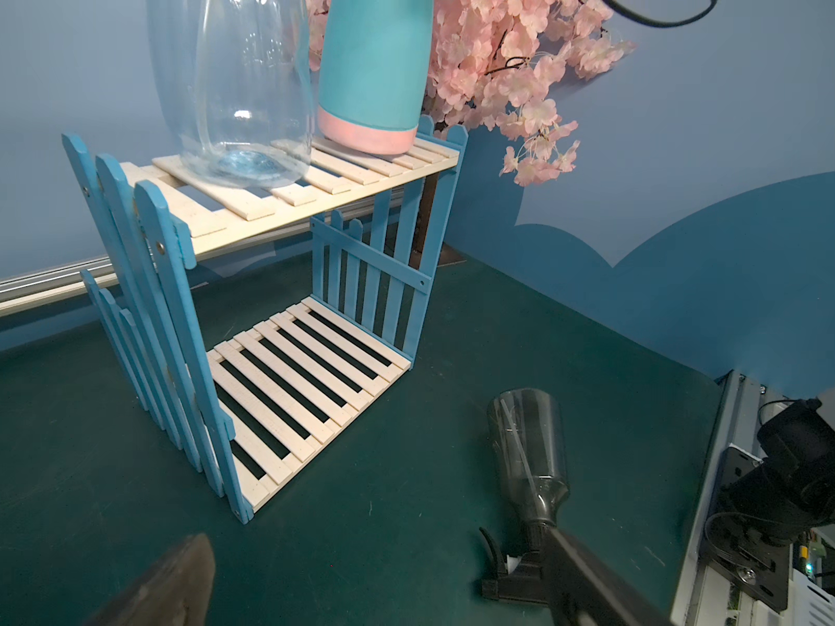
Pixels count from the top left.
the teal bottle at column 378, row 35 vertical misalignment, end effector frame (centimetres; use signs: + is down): -14.6
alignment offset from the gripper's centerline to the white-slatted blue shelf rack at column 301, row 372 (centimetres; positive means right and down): [-9.8, 16.0]
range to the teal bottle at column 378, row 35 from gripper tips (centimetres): 26.4
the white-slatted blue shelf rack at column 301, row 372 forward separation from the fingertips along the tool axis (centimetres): 31.9
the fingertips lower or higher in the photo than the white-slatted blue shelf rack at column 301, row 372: lower
